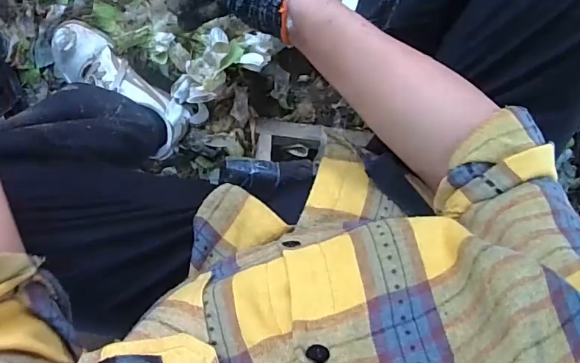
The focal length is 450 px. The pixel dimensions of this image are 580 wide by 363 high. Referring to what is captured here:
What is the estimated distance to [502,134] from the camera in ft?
0.943

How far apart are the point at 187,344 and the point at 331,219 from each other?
16.2cm

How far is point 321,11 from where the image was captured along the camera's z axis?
0.314m

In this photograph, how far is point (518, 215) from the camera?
24.8 centimetres

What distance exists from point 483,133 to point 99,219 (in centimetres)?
29.4

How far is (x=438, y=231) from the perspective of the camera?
26.5 centimetres

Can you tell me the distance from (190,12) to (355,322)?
11.89 inches

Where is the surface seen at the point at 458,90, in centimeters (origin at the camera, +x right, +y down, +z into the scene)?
(12.6, -5.8, 31.1)

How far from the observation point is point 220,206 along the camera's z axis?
39.3 cm

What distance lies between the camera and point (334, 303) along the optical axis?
0.249m

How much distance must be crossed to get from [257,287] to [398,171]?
17.3cm

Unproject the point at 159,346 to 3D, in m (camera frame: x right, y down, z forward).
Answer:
(-0.068, 0.097, 0.242)

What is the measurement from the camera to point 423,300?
0.241 metres

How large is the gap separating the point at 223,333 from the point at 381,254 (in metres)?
0.100

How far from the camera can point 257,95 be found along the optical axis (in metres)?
0.706

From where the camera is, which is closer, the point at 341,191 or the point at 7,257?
the point at 7,257

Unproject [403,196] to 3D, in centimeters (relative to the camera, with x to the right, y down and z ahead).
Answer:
(9.8, 1.5, 37.9)

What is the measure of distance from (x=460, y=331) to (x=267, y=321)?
109mm

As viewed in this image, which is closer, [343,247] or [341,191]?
[343,247]

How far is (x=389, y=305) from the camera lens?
24.0 centimetres
